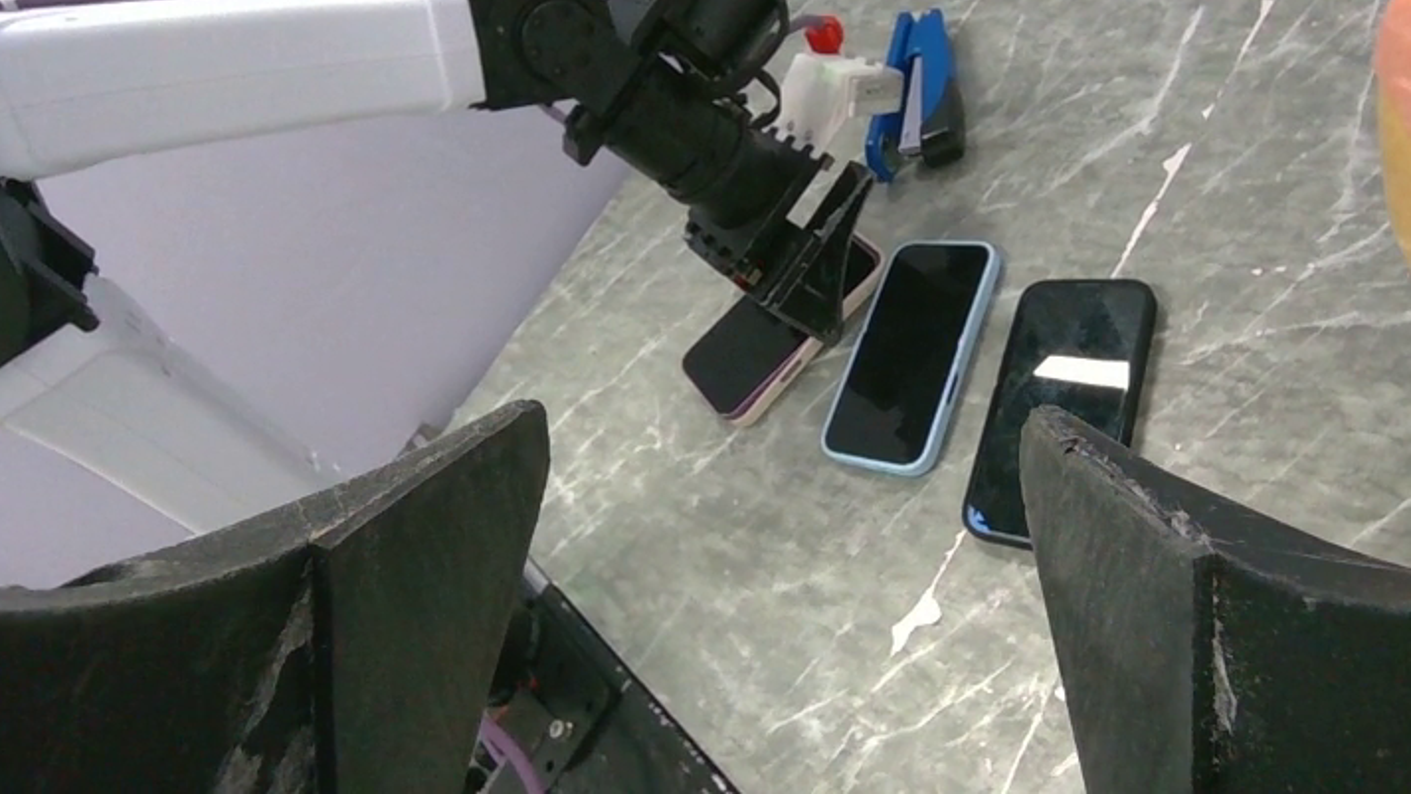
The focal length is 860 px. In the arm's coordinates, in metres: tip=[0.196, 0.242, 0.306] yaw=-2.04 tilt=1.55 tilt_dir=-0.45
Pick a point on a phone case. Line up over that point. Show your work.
Phone case: at (921, 466)
Going straight down, the gripper lands at: (1206, 744)
Offset right in the picture: about -0.109 m
Offset up in the picture: about 0.151 m
Picture right, in the arm's axes = (cos(yaw), sin(yaw)) = (cos(-2.04), sin(-2.04)) = (-0.452, -0.892)
Picture up, in the arm's axes = (-sin(yaw), cos(yaw)) = (0.892, -0.452)
Move = offset right * picture right + offset up * picture up = -0.109 * (-0.452, -0.892) + 0.151 * (0.892, -0.452) = (0.184, 0.029) m
New position = tip + move = (0.196, 0.242) + (0.184, 0.029) = (0.380, 0.271) m
Distance to move = sqrt(0.184^2 + 0.029^2) = 0.186 m
Lined up before the move (within 0.02 m)? 0.186 >= 0.02, so no
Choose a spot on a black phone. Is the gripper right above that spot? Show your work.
Black phone: at (1077, 347)
Going straight down, the gripper lands at: (1206, 744)
Offset right in the picture: about -0.012 m
Offset up in the picture: about 0.192 m
Picture right, in the arm's axes = (cos(yaw), sin(yaw)) = (cos(-2.04), sin(-2.04)) = (-0.452, -0.892)
Picture up, in the arm's axes = (-sin(yaw), cos(yaw)) = (0.892, -0.452)
Move = offset right * picture right + offset up * picture up = -0.012 * (-0.452, -0.892) + 0.192 * (0.892, -0.452) = (0.177, -0.076) m
New position = tip + move = (0.196, 0.242) + (0.177, -0.076) = (0.373, 0.166) m
Distance to move = sqrt(0.177^2 + (-0.076)^2) = 0.193 m
Lined up (within 0.02 m)? 0.193 >= 0.02, so no
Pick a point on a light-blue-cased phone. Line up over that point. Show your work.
Light-blue-cased phone: at (903, 377)
Going straight down, the gripper lands at: (1206, 744)
Offset right in the picture: about -0.113 m
Offset up in the picture: about 0.208 m
Picture right, in the arm's axes = (cos(yaw), sin(yaw)) = (cos(-2.04), sin(-2.04)) = (-0.452, -0.892)
Picture up, in the arm's axes = (-sin(yaw), cos(yaw)) = (0.892, -0.452)
Move = offset right * picture right + offset up * picture up = -0.113 * (-0.452, -0.892) + 0.208 * (0.892, -0.452) = (0.237, 0.007) m
New position = tip + move = (0.196, 0.242) + (0.237, 0.007) = (0.433, 0.249) m
Distance to move = sqrt(0.237^2 + 0.007^2) = 0.237 m
Lined up before the move (within 0.02 m)? 0.237 >= 0.02, so no
